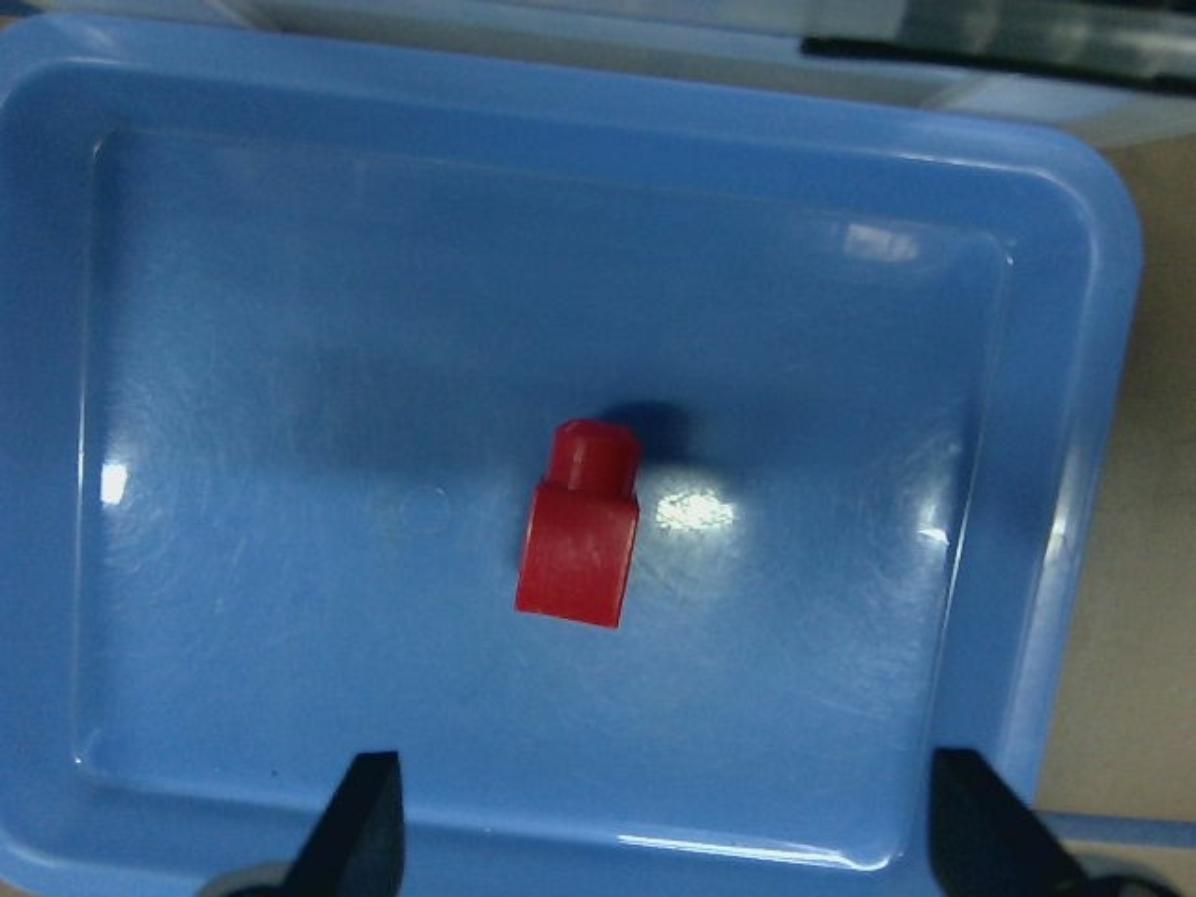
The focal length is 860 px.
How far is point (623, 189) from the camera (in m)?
0.265
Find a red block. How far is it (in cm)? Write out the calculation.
Pixel: (583, 522)
Endpoints: (566, 617), (600, 422)
Size in pixels = √((600 - 566)² + (617 - 422)²) = 198 px
Physical size ≈ 5.8 cm
Distance = focal length × physical size / size in pixels = 860 × 5.8 / 198 = 25.2 cm
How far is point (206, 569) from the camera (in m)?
0.286
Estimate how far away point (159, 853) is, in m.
0.282
